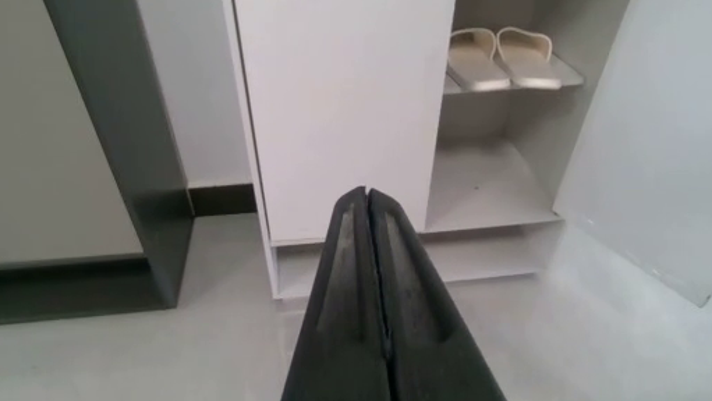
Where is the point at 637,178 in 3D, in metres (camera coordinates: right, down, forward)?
(0.364, -0.027, 0.611)

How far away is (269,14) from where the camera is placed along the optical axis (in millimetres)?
486

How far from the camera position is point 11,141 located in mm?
524

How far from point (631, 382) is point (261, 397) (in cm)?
54.5

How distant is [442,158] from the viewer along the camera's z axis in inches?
33.63

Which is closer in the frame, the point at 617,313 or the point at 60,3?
the point at 60,3

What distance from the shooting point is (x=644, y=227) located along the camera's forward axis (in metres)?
0.62

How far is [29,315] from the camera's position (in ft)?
2.28

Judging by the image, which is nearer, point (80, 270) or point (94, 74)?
point (94, 74)

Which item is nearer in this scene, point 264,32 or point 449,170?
point 264,32

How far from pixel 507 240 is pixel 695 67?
1.228ft

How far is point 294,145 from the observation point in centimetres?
58.3

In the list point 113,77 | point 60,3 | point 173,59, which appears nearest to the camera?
point 60,3

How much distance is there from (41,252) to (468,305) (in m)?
0.66

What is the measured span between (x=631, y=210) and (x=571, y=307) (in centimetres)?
21.9

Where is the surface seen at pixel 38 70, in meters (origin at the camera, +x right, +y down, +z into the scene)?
(-0.347, -0.142, 0.484)

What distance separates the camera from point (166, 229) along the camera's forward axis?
0.73 metres

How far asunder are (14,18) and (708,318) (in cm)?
105.1

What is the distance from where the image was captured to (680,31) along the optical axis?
20.82 inches

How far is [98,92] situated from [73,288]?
36.6cm

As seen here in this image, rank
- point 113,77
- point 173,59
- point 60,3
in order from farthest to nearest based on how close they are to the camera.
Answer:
point 173,59, point 113,77, point 60,3

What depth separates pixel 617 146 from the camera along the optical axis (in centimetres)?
62.1

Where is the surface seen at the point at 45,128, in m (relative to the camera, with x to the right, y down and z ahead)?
(-0.368, -0.085, 0.523)
